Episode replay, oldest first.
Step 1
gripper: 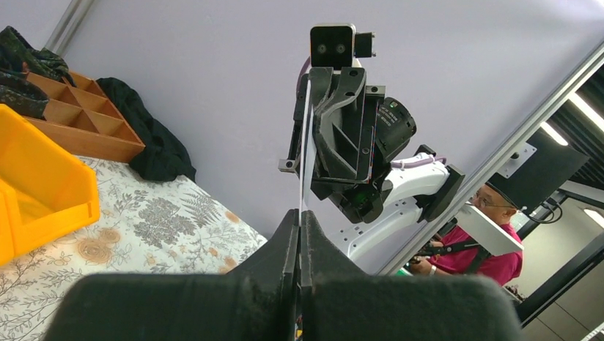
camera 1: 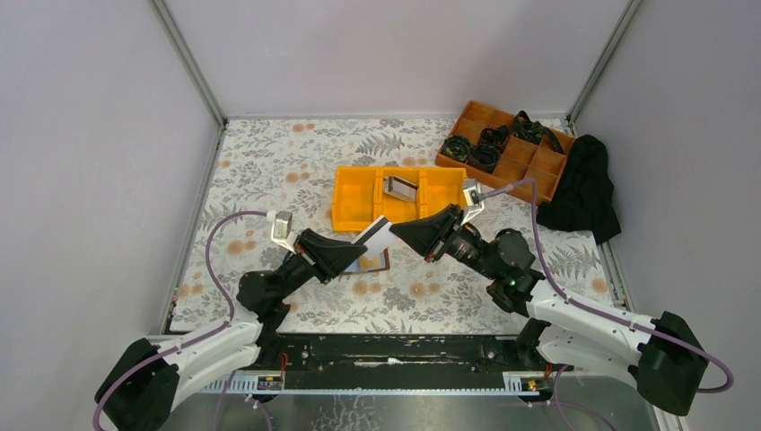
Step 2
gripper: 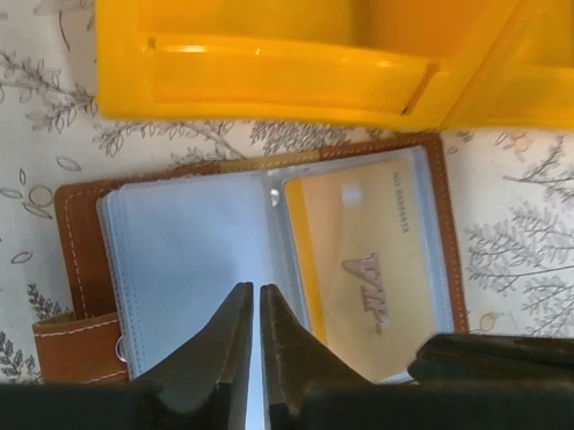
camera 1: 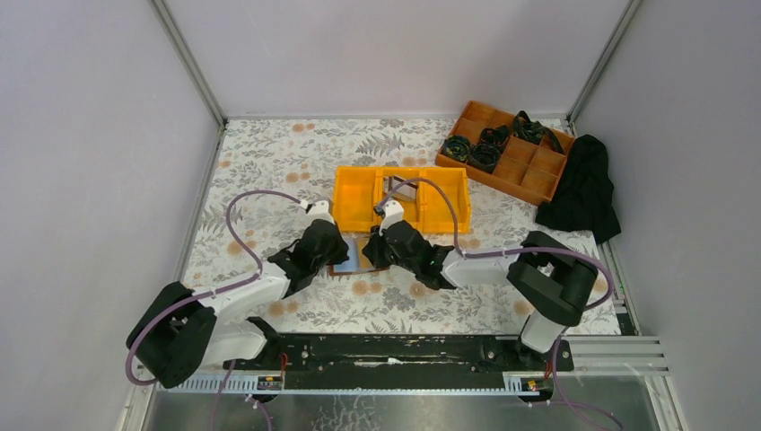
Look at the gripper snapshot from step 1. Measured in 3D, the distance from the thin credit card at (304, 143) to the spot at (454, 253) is 1595 millimeters.
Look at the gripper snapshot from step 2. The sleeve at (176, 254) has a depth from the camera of 161 millimeters.
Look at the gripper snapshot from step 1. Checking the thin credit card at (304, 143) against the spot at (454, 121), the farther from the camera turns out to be the spot at (454, 121).
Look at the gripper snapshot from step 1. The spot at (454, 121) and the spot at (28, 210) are 858 millimeters apart.
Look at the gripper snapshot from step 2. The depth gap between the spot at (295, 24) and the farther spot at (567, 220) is 58 millimeters.
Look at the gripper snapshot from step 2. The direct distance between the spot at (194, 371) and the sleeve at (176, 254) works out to 83 millimeters.
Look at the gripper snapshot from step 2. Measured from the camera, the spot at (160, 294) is 158 millimeters away.
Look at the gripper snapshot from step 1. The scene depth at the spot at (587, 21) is 741 millimeters.
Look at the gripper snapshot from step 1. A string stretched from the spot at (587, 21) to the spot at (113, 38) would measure 1152 millimeters.
